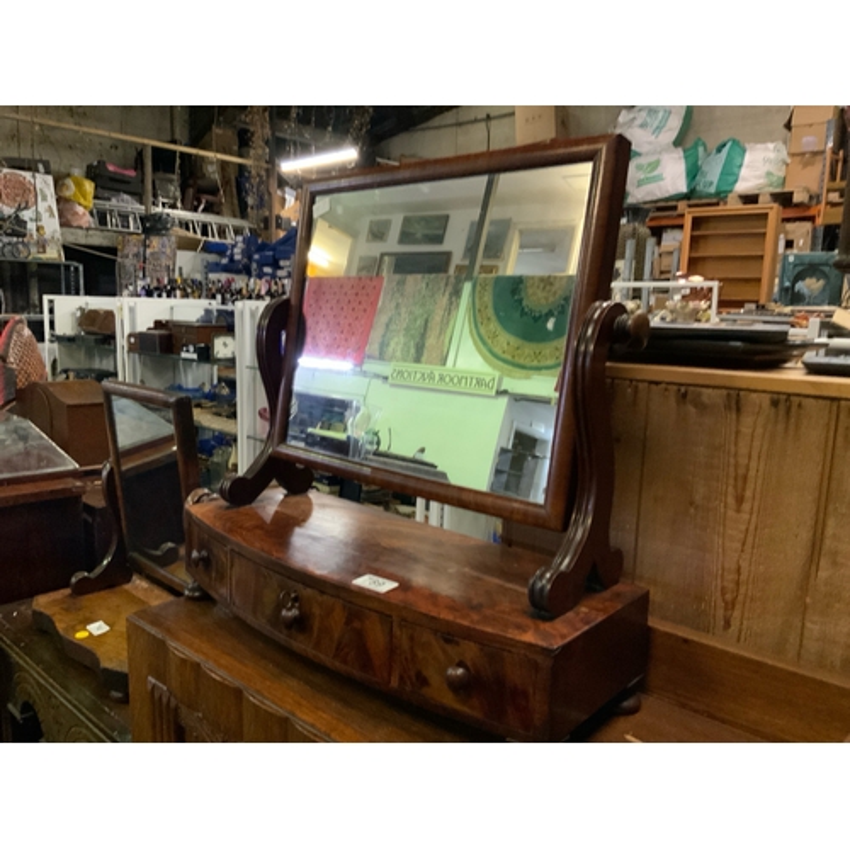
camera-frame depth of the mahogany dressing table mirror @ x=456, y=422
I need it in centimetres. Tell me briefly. Depth: 132 cm.
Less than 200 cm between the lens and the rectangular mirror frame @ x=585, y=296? yes
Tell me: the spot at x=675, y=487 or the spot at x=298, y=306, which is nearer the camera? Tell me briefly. Looks like the spot at x=675, y=487.
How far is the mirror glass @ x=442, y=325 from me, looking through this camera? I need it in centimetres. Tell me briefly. I'd estimate 135 cm.
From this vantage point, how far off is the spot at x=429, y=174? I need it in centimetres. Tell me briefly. Approximately 134 cm.
